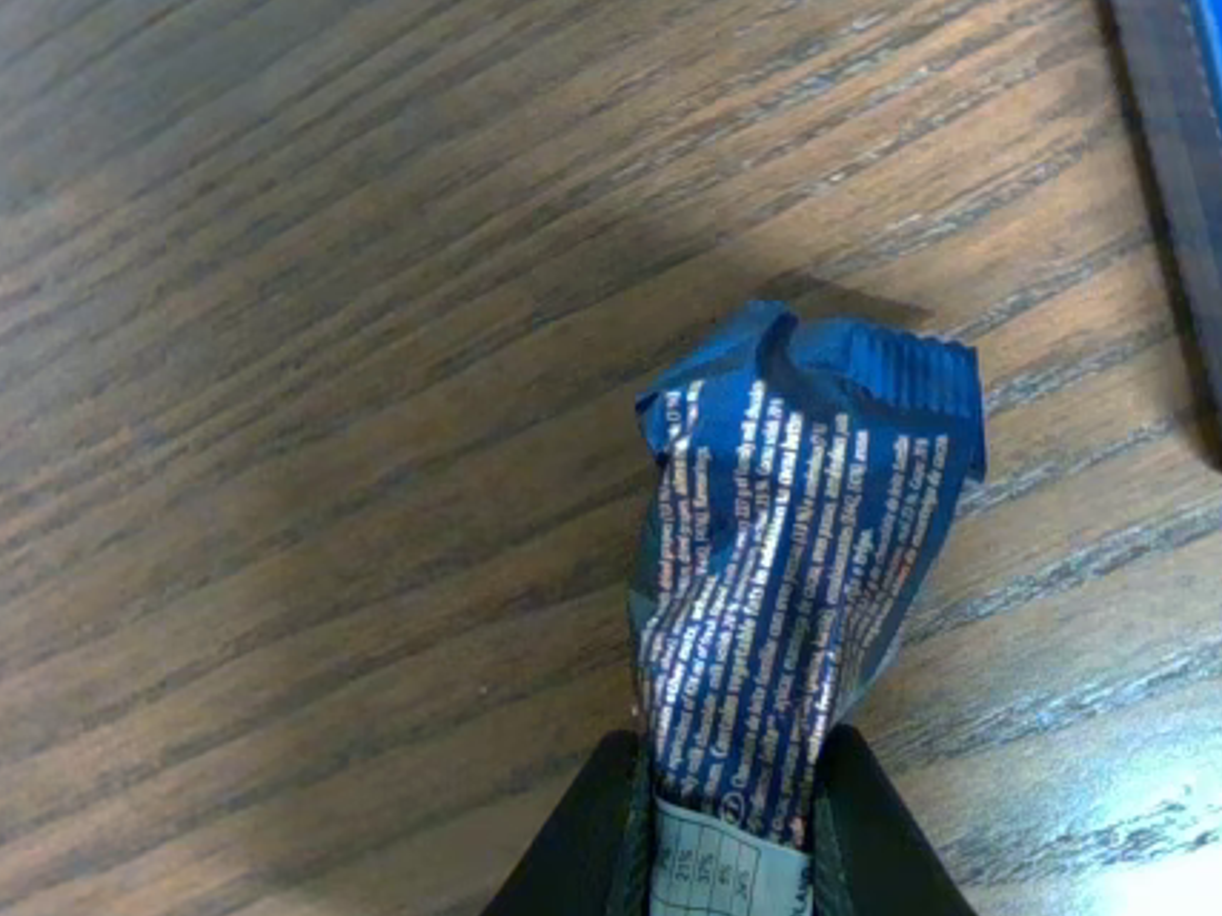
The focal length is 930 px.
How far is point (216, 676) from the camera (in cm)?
11.7
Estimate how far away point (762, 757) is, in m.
0.08
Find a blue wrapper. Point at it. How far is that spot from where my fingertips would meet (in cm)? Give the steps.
Where the fingertips would meet: pixel (714, 779), depth ~ 9.5 cm
Blue wrapper: pixel (814, 419), depth ~ 8.3 cm
Ahead = object depth - fingertip depth = 8.3 - 9.5 = -1.2 cm
Right of the fingertips ~ 0.9 cm
Down from the fingertips ~ -3.7 cm
Distance = sqrt(ahead**2 + right**2 + down**2) = sqrt((-1.2)**2 + 0.9**2 + (-3.7)**2) = 4.0 cm
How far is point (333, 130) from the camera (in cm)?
11.6
